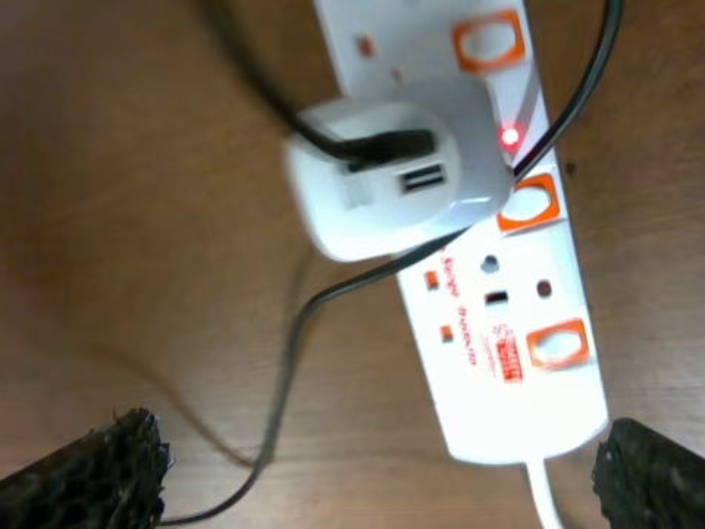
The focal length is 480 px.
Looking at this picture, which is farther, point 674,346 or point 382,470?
point 382,470

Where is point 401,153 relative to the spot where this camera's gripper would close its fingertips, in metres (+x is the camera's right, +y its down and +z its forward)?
(0.008, -0.066, 0.041)

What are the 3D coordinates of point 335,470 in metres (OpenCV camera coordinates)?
(-0.009, 0.113, 0.262)

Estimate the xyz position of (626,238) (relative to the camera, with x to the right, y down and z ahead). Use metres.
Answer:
(0.105, -0.010, 0.175)

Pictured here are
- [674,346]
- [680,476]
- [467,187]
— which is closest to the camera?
[680,476]

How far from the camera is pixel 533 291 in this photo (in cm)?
16.9

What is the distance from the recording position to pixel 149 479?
3.67 inches

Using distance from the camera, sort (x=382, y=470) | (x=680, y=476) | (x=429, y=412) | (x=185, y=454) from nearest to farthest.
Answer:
(x=680, y=476) < (x=429, y=412) < (x=382, y=470) < (x=185, y=454)

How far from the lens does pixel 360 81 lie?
0.556 feet

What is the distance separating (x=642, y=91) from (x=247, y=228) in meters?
0.177

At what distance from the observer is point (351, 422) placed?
0.816 ft

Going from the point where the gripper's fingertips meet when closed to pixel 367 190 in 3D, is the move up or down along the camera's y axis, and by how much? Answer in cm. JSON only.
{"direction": "up", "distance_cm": 5.7}

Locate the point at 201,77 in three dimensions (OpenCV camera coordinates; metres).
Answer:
(-0.069, -0.086, 0.223)

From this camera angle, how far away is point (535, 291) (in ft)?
0.554

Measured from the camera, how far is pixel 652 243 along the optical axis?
0.564ft

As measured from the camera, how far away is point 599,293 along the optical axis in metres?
0.184

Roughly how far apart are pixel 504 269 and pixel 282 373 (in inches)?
5.41

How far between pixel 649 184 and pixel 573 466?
12.9cm

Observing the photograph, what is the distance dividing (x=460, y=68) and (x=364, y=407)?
16.6 cm

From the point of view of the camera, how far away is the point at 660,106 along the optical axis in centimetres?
15.9

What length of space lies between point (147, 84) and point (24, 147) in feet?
0.319

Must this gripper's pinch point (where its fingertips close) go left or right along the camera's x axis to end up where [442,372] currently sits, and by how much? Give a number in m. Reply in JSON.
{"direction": "right", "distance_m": 0.030}

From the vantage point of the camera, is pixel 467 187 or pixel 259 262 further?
pixel 259 262

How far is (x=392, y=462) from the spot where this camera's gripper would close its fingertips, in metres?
0.167

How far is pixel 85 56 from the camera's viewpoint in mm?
244

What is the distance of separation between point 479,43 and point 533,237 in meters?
0.068
